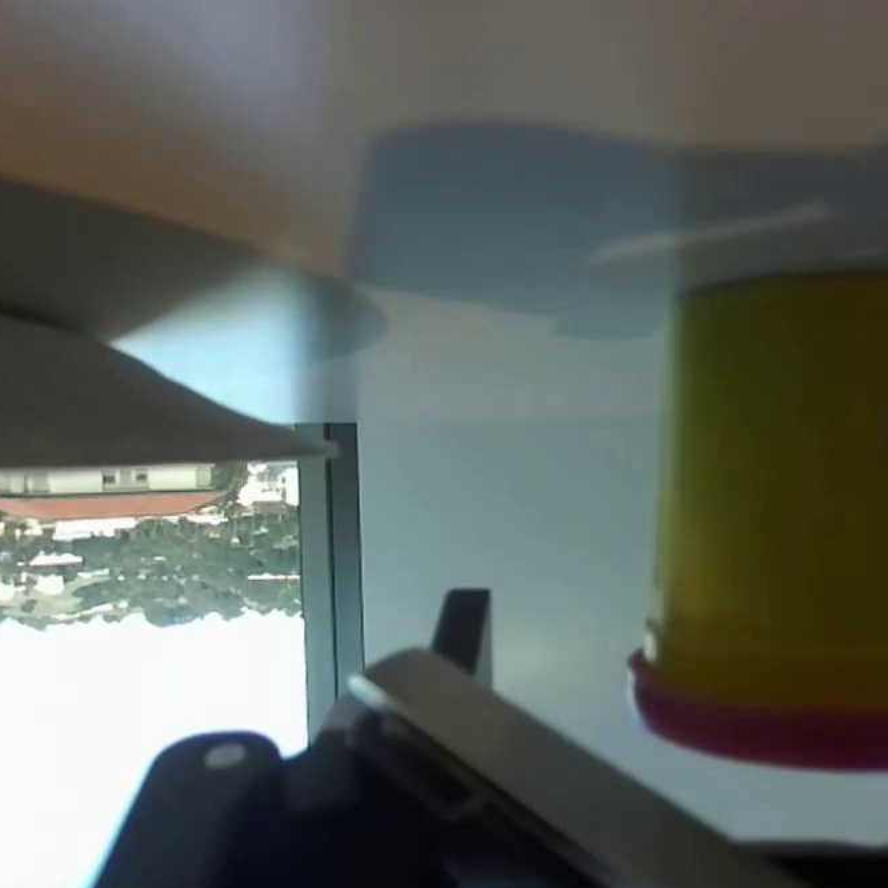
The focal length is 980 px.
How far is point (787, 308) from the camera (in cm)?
12.3
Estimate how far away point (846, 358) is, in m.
0.121
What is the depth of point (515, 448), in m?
1.090
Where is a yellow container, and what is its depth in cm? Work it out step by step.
Location: (819, 662)
Edge pixels: (828, 275), (828, 766)
Size in the image = 766 − 275 = 491 px
Physical size ≈ 6.0 cm
Depth = focal length × physical size / size in the image = 980 × 6.0 / 491 = 12.0 cm
